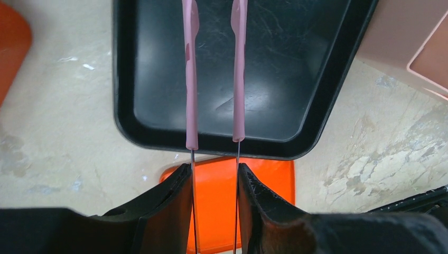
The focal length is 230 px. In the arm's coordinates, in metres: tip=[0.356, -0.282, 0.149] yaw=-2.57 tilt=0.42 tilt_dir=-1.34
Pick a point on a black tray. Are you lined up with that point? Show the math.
Black tray: pixel (305, 33)
Spot straight below the gripper: (203, 103)
Gap right in the picture ≈ 0.113 m
Gap up in the picture ≈ 0.078 m
Picture right, in the arm's axes = (cos(yaw), sin(yaw)) = (cos(-2.57), sin(-2.57)) = (-0.841, -0.541)
Picture up, in the arm's axes = (-sin(yaw), cos(yaw)) = (0.541, -0.841)
Move = gap right × picture right + gap up × picture up = 0.113 × (-0.841, -0.541) + 0.078 × (0.541, -0.841) = (-0.053, -0.127) m
New position = tip + move = (0.356, -0.282) + (-0.053, -0.127) = (0.303, -0.409) m
Distance to move = √((-0.053)² + (-0.127)²) = 0.138 m
Lined up (within 0.02 m)? 0.138 ≥ 0.02, so no
